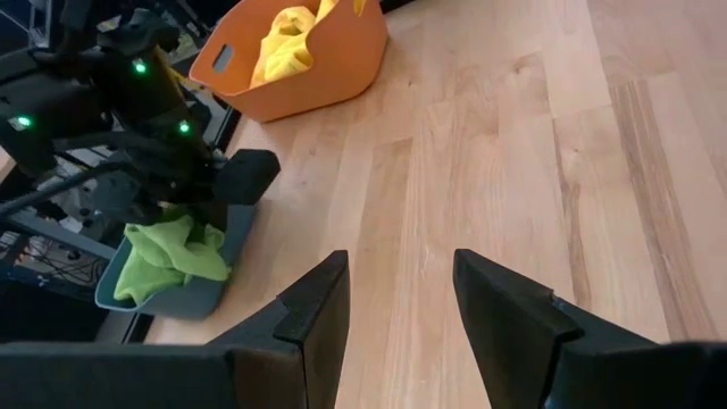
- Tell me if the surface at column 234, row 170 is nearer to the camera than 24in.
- Yes.
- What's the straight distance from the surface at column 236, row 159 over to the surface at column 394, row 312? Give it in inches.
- 7.8in.
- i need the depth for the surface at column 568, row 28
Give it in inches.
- 15.0in.
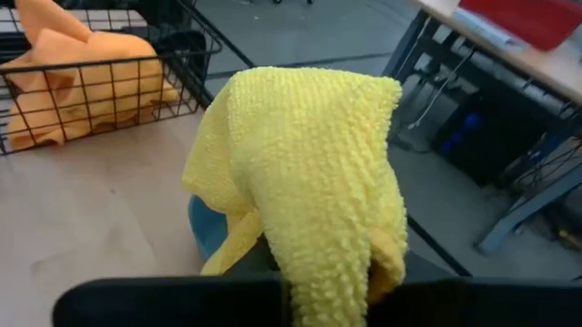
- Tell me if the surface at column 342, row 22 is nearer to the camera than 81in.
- No.
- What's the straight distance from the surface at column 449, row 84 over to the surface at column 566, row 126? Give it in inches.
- 31.7in.
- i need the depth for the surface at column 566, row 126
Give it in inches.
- 69.7in.
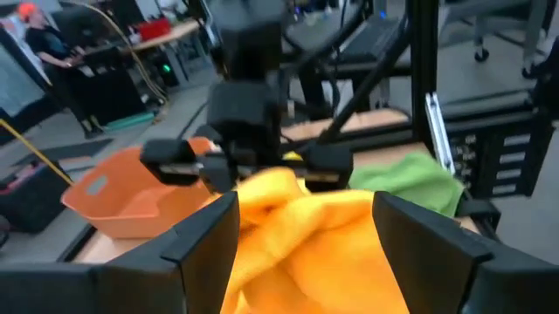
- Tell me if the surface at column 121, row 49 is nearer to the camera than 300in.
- Yes.
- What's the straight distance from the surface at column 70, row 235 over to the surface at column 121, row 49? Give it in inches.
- 102.2in.
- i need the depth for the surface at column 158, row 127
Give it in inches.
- 134.1in.
